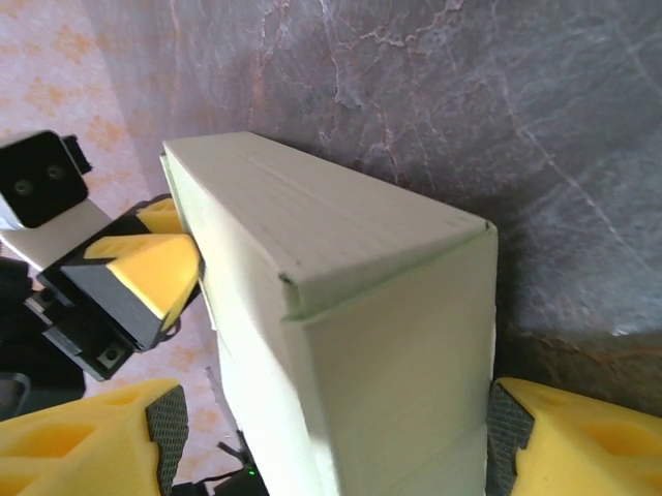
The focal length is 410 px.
What is the depth value of the box near x=393, y=342? No need to be exact. Depth: 71 mm.
What is the depth value of the spot at pixel x=483, y=331? No need to be exact. Depth: 83 mm.
What is the depth value of the spot at pixel x=430, y=70? No need to be exact. Depth: 89 mm.
What is the depth value of the spot at pixel x=215, y=100? No need to be exact. Depth: 220 mm.
What is the depth value of the spot at pixel x=369, y=102? No need to be exact. Depth: 110 mm.
What is the depth value of the spot at pixel x=415, y=135? No need to be exact. Depth: 99 mm.
Range to the spot at pixel x=358, y=122? No need to be exact. 117 mm from the camera.
